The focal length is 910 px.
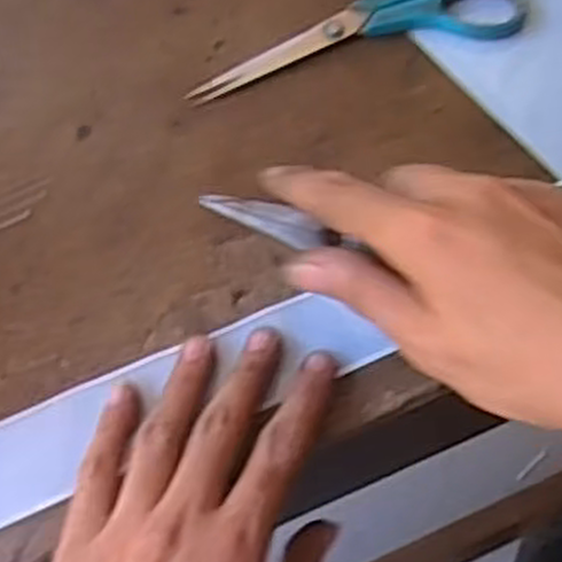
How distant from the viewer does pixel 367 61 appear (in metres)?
0.485

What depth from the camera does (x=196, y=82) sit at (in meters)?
0.487

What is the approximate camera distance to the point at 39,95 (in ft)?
1.605

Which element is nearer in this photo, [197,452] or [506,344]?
[506,344]

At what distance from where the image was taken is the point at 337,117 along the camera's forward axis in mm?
468

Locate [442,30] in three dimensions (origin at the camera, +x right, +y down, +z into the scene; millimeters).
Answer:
(90, -141, 490)

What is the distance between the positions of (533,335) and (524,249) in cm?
2.9

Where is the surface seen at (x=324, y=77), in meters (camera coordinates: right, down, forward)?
(0.023, -0.111, 0.482)

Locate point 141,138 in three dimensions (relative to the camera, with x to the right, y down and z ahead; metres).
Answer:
(-0.071, -0.075, 0.470)

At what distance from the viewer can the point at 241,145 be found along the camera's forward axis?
466 mm

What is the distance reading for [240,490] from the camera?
14.04 inches

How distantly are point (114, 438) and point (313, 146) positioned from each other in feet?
0.569

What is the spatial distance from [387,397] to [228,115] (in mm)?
174

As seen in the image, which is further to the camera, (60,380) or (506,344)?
(60,380)

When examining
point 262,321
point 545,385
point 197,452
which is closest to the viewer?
point 545,385

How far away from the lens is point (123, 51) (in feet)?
1.637

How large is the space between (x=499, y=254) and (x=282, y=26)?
10.32 inches

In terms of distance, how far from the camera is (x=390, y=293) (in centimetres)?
32.5

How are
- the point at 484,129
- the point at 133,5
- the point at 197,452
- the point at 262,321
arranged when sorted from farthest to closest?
1. the point at 133,5
2. the point at 484,129
3. the point at 262,321
4. the point at 197,452

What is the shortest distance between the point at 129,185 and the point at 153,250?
0.039 meters

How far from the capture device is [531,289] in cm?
28.5

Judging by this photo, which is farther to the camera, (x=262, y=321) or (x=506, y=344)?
(x=262, y=321)

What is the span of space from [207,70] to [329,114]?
0.246 feet
